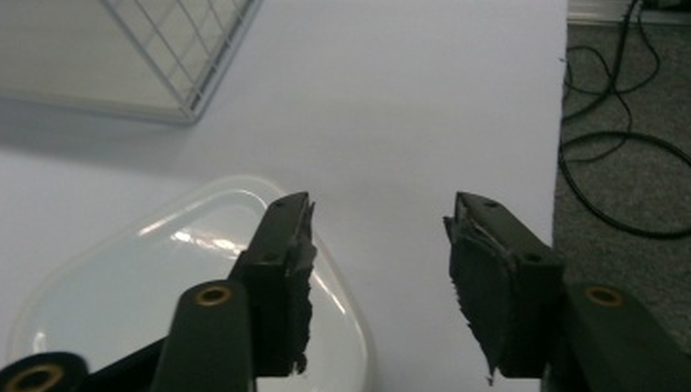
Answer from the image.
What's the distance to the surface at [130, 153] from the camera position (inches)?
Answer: 11.3
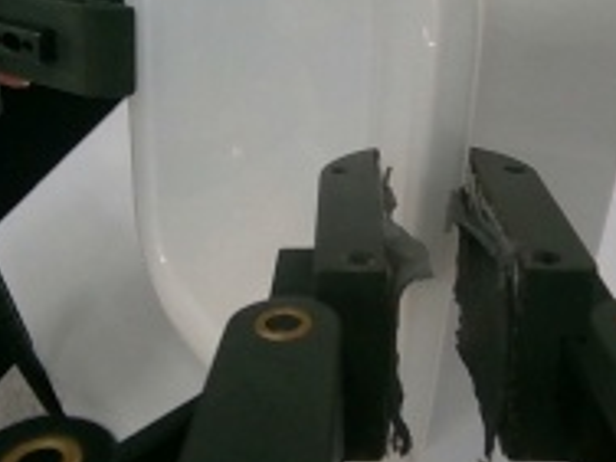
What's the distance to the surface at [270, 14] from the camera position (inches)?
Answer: 5.6
